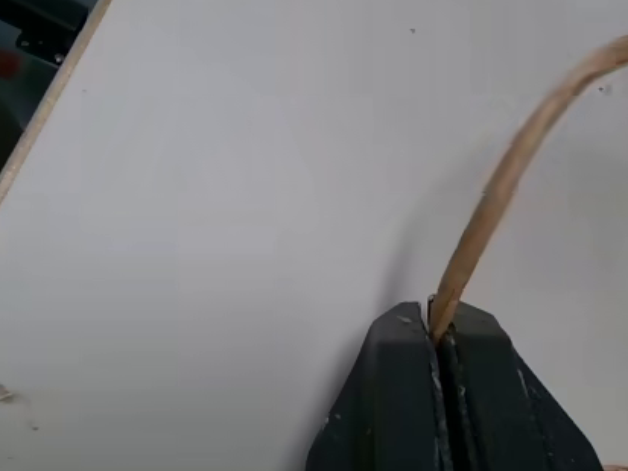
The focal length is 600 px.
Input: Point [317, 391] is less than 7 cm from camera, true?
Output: no
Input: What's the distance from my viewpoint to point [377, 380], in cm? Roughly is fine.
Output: Point [377, 380] sits about 7 cm away.
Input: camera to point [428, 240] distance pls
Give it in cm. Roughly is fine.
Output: Looks like 11 cm.
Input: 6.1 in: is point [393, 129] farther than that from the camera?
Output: no
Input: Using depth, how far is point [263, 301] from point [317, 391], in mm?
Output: Around 17 mm, point to point.
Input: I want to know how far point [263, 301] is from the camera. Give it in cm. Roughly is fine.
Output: Approximately 10 cm.
